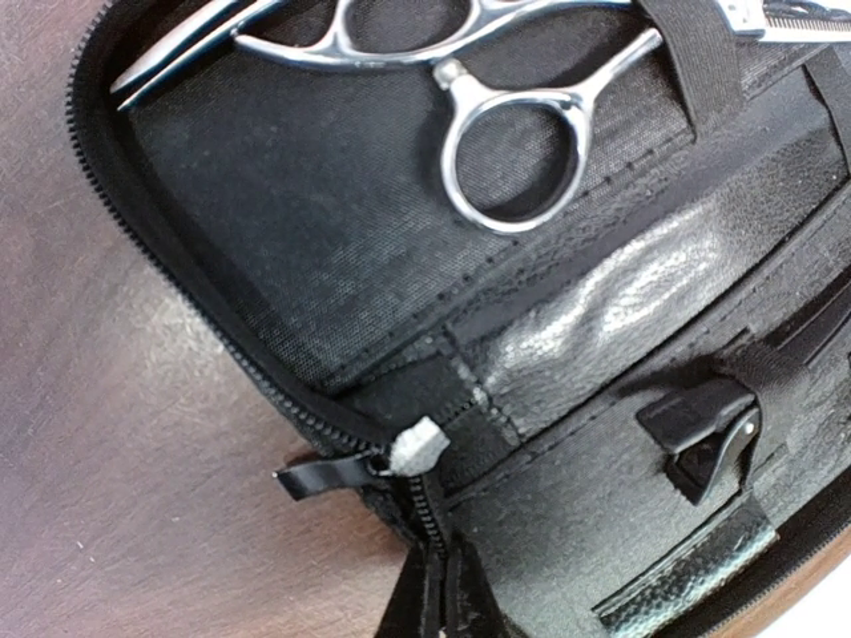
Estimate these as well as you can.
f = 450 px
Question: To blur out the scissors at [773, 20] for privacy, which half of the image can stay sharp, left or right?
Answer: left

Question: Rotating the image by a full turn, which half holds the black case at [275, 186], right or left?
Answer: left

